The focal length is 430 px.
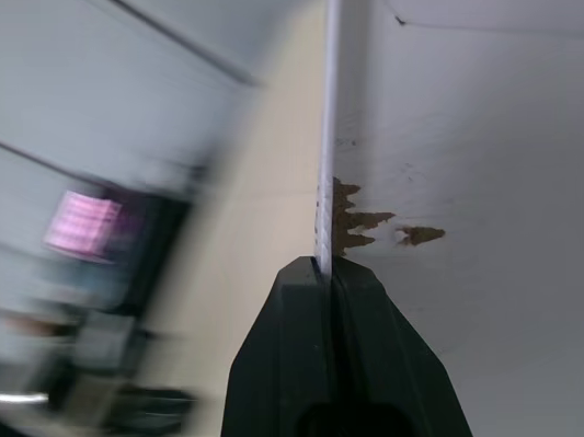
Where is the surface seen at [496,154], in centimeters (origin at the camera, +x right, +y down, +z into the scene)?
(5.2, -1.6, 11.1)

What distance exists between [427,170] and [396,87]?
0.023 m

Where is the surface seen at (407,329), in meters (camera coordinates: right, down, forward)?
(0.018, 0.018, 0.070)

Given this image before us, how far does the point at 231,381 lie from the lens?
64 mm

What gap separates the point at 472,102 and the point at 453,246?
0.124ft

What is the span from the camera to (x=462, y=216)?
108 mm

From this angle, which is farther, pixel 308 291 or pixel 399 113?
pixel 399 113

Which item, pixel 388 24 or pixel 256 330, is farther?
pixel 388 24

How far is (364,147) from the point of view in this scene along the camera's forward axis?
0.346 ft

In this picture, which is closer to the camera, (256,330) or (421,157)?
(256,330)

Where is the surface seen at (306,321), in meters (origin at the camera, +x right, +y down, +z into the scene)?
(0.002, 0.017, 0.069)

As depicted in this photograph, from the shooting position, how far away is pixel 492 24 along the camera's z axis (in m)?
0.120

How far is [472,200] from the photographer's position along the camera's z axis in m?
0.109

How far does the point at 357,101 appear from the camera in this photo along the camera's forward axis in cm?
10.7

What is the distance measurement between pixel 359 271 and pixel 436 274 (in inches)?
1.35

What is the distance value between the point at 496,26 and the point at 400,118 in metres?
0.041

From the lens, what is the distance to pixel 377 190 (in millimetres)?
104

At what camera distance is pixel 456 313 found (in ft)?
0.362

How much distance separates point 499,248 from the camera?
110 millimetres

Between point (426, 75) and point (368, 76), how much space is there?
0.016 metres

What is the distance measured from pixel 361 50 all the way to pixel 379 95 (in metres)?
0.012
